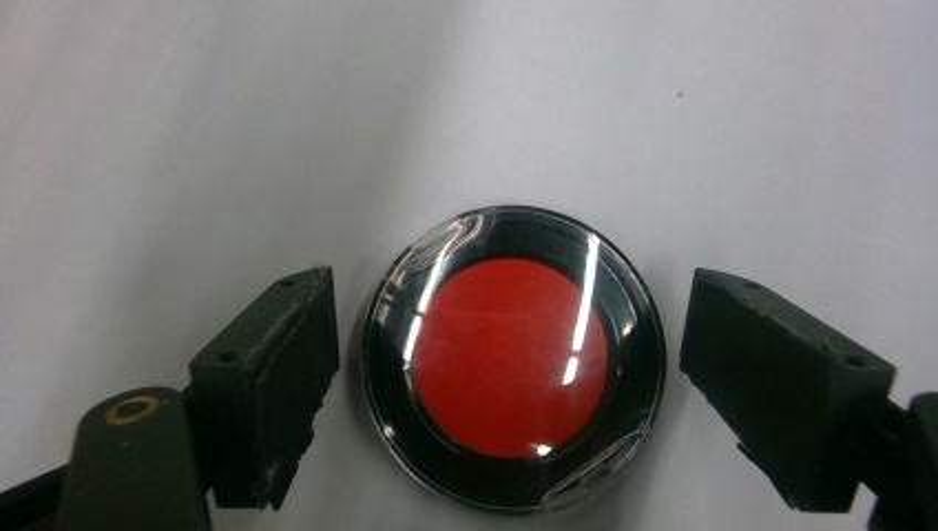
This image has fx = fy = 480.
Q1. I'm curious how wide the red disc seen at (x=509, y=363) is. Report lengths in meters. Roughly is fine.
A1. 0.04 m

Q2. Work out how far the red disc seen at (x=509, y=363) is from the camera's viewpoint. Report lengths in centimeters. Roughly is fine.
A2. 10 cm

